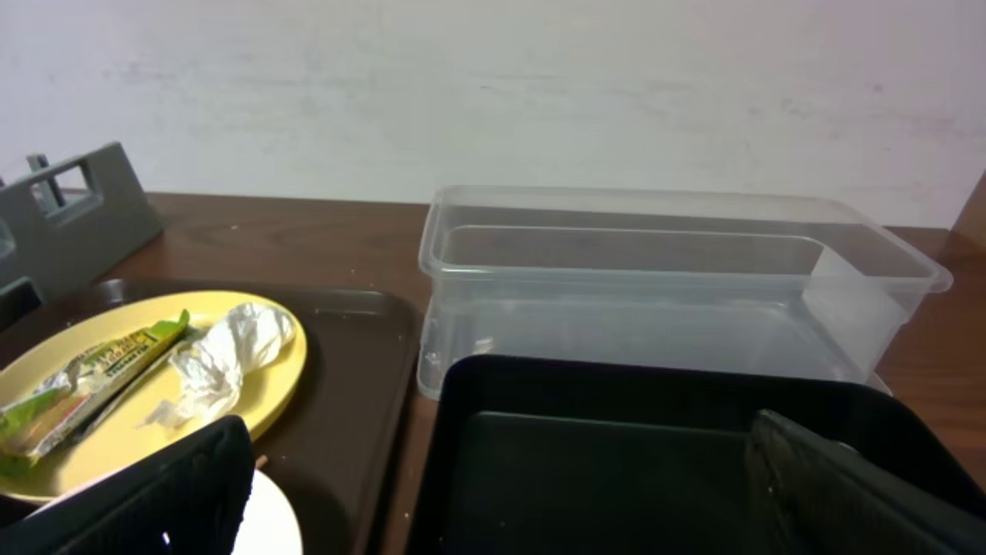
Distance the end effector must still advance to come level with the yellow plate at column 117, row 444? 5.8 in ahead.
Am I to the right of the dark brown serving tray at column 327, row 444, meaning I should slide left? Yes.
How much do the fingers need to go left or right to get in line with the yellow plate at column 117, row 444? Maybe 8.5 in left.
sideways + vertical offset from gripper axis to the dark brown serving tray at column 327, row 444 Go 3.8 in left and 5.7 in down.
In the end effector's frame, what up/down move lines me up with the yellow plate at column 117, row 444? Go 5.4 in down.
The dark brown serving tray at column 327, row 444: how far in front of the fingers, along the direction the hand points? 6.1 in.
